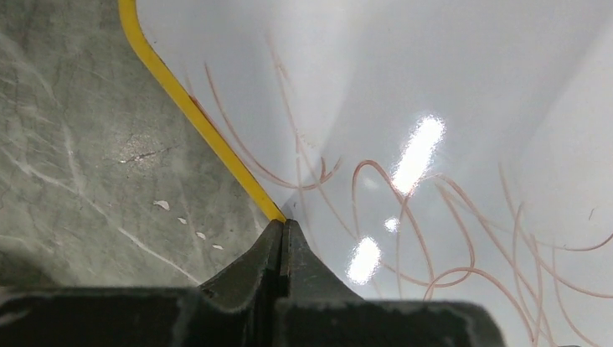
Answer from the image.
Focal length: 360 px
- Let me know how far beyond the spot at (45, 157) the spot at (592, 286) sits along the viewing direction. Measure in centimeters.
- 2.5 cm
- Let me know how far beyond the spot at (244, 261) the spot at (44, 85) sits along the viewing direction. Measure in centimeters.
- 3.9 cm
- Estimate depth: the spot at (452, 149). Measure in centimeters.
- 14.5 cm
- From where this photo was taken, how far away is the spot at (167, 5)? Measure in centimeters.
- 12.7 cm
